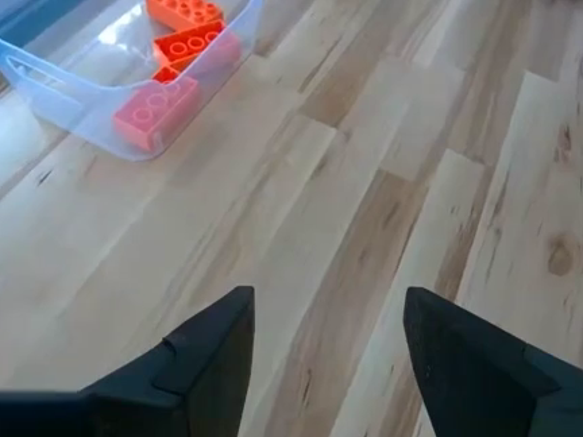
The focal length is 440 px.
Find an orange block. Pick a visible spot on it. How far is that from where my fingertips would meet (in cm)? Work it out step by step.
Where the fingertips would meet: at (337, 309), depth: about 11.0 cm
Orange block: at (157, 112), depth: about 29.0 cm
Forward = object depth - fingertip depth = 29.0 - 11.0 = 18.0 cm
Right of the fingertips: about -10.3 cm
Down from the fingertips: about -9.9 cm
Total distance = sqrt(forward^2 + right^2 + down^2) = sqrt(18.0^2 + (-10.3)^2 + (-9.9)^2) = 23.0 cm
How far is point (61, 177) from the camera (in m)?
0.307
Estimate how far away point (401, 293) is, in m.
0.293
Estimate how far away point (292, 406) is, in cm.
25.1
